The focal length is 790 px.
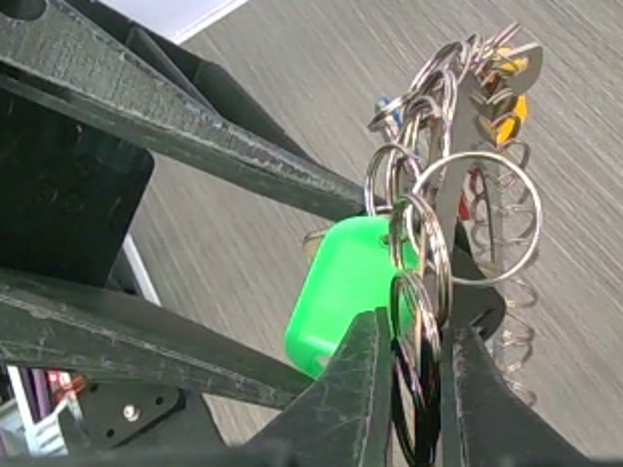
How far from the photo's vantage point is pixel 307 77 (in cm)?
67.6

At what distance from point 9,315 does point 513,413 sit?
10.4 centimetres

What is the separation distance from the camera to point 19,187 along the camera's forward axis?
0.192m

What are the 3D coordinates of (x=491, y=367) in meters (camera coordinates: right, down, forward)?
(0.026, 0.019, 0.109)

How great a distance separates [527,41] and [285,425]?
575 mm

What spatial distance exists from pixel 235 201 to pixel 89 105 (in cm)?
48.0

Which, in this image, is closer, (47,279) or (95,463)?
(95,463)

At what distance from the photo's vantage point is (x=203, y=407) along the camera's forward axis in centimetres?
55.8

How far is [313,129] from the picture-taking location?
0.646 metres

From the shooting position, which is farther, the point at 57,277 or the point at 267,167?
the point at 57,277

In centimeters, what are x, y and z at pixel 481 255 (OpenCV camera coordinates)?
(3.3, 0.4, 15.1)

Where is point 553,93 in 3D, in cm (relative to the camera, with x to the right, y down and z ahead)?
(18.3, -10.6, 57.5)

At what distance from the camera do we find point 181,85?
0.195 m

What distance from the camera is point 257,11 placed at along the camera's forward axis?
0.742m

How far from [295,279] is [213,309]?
0.066 meters

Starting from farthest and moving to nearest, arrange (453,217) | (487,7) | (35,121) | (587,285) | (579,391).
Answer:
(487,7) > (587,285) > (579,391) > (35,121) > (453,217)

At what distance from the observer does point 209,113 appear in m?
0.159

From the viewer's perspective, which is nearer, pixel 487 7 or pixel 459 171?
pixel 459 171

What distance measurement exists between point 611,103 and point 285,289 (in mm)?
276

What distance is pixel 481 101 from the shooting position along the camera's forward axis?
0.161m

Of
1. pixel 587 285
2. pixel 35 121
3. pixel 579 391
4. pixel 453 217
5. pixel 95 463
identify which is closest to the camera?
pixel 95 463

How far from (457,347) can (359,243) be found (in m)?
0.032

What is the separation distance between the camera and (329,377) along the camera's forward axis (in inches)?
4.24
